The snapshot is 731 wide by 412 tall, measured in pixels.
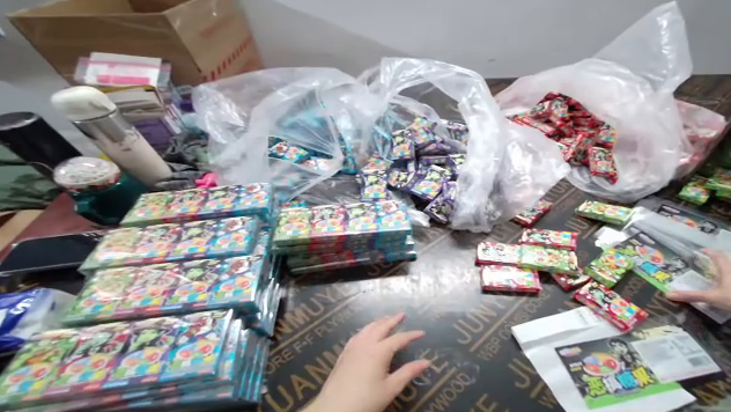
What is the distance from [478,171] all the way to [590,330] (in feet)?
1.10

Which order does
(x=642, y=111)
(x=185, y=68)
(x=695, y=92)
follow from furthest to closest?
(x=695, y=92) → (x=185, y=68) → (x=642, y=111)

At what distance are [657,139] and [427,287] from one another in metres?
0.51

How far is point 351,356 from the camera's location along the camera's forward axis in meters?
0.36

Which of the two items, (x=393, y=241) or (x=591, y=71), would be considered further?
(x=591, y=71)

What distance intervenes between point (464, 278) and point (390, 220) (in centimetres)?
16.2

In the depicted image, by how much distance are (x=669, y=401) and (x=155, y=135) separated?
96.3 centimetres

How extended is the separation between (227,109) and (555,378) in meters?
0.78

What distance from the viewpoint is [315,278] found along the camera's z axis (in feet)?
1.90

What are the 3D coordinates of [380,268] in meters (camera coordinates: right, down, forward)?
(0.026, 0.128, 0.565)

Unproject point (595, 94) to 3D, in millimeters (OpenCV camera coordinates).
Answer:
(453, -292, 646)

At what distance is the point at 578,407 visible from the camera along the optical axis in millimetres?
380

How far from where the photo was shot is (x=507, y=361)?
0.43 meters

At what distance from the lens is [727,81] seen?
1029mm

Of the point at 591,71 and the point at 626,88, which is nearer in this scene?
the point at 626,88

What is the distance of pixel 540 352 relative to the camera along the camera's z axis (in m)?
0.43

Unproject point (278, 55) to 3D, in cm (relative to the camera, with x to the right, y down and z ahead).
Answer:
(-28.8, -68.7, 129.8)

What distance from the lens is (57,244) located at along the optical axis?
0.69 meters

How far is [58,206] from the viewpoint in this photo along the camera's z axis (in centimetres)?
79.3

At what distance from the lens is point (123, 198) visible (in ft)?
2.17

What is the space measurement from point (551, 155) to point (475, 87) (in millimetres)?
193

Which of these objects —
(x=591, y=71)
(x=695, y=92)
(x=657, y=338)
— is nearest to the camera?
(x=657, y=338)

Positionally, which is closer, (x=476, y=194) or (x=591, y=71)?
(x=476, y=194)
